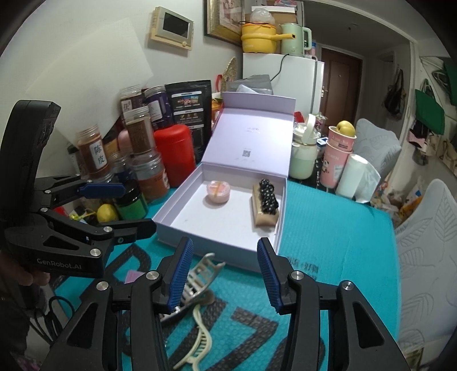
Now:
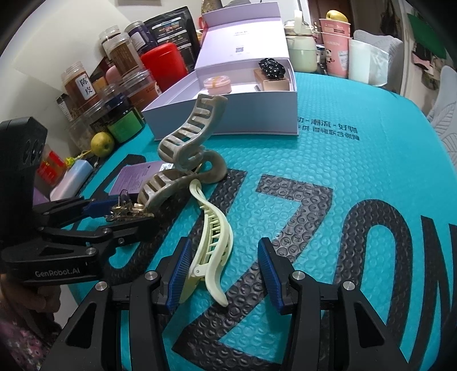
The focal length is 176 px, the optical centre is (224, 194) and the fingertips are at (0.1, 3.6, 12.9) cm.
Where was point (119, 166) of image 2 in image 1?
[125, 254]
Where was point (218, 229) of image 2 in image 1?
[205, 342]
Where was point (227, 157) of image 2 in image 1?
[215, 286]
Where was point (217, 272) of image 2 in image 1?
[199, 362]
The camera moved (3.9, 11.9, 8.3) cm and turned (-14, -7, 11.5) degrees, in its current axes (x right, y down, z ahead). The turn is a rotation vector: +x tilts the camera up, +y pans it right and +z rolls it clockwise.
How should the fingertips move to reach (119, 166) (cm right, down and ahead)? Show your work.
Same point in image 1: (125, 254)
Lens distortion: too large to triangulate
Depth by eye ≈ 25.4 cm
Right of the camera ≈ -17.5 cm
Down from the camera ≈ -4.7 cm
From the fingertips = (right, down, depth) - fingertips = (-17.5, -4.7, 25.4) - (0.1, 3.6, 12.9) = (-17.6, -8.3, 12.5) cm
If I closed now, would that point be between the fingertips? no
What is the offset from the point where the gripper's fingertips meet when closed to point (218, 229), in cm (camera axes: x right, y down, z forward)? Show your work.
Same point in image 1: (205, 342)
Lens distortion: too large to triangulate
Depth by eye ≈ 13.2 cm
Right of the camera = (x - centre x) * depth / focal length = (218 - 224) * 13.2 / 176 = -0.4 cm
Down from the camera = (y - centre y) * depth / focal length = (229 - 194) * 13.2 / 176 = 2.6 cm
From the fingertips = (right, down, depth) - fingertips = (-0.4, 2.6, 13.2) - (0.1, 3.6, 12.9) = (-0.5, -1.0, 0.3) cm
If I closed now, would that point be between the fingertips? maybe
